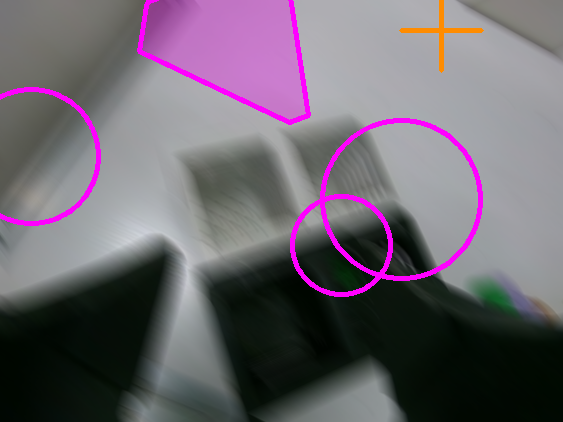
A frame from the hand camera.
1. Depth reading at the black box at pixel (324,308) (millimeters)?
275 millimeters
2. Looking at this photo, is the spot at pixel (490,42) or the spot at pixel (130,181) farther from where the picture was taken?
the spot at pixel (490,42)
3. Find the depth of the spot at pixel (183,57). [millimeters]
447 millimeters
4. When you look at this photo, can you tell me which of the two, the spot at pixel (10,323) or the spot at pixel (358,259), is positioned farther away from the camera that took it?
the spot at pixel (358,259)
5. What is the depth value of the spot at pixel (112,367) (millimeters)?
96 millimeters
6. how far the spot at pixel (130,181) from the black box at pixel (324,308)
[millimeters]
260 millimeters
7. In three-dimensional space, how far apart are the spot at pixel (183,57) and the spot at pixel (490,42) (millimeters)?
506 millimeters
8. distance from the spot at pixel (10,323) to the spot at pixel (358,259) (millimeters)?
353 millimeters
